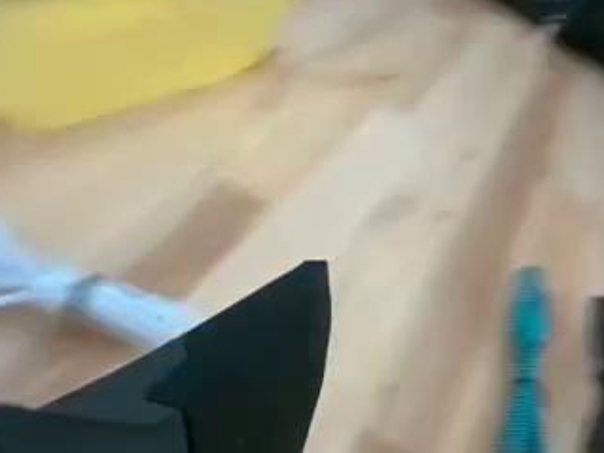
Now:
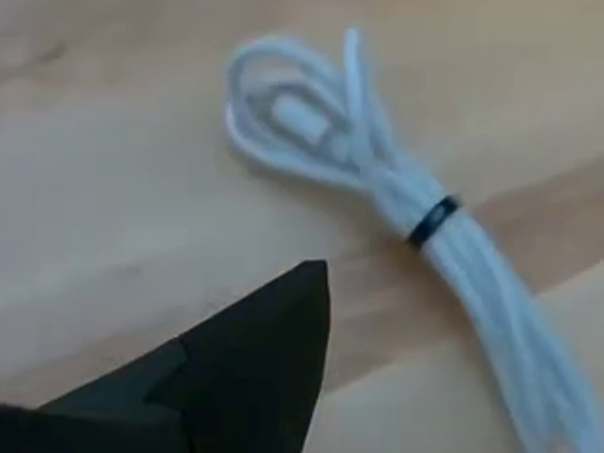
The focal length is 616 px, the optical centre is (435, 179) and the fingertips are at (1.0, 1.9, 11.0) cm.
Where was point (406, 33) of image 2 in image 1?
[8, 205]
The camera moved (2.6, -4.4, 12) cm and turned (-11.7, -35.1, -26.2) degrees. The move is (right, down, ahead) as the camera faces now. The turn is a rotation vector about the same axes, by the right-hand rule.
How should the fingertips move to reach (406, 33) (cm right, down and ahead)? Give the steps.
Match in image 1: (8, 205)
Lens distortion: too large to triangulate
Depth by eye ≈ 17.7 cm
Right of the camera = (x − centre x) × depth ÷ focal length = (406 − 435) × 17.7 ÷ 616 = -0.8 cm
Down from the camera = (y − centre y) × depth ÷ focal length = (33 − 179) × 17.7 ÷ 616 = -4.2 cm
From the fingertips = (right, down, depth) − fingertips = (-0.8, -4.2, 17.7) − (1.0, 1.9, 11.0) = (-1.8, -6.1, 6.7) cm
Between the fingers? no
